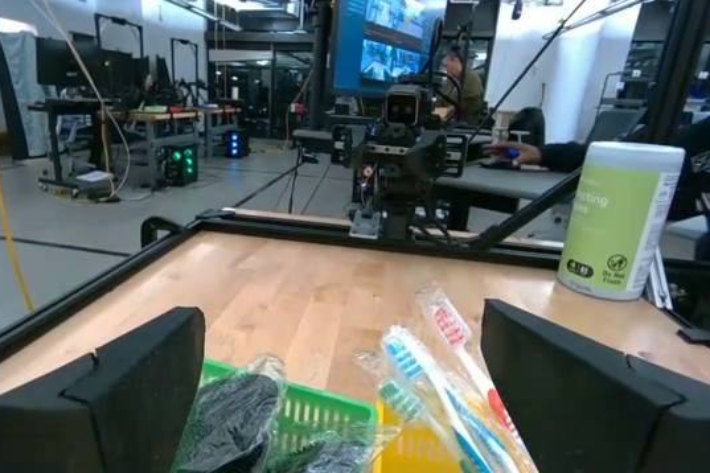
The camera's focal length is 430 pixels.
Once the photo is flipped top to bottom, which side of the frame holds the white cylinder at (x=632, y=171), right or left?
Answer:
Right
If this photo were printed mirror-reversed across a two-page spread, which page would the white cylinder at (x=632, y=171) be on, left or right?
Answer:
Left
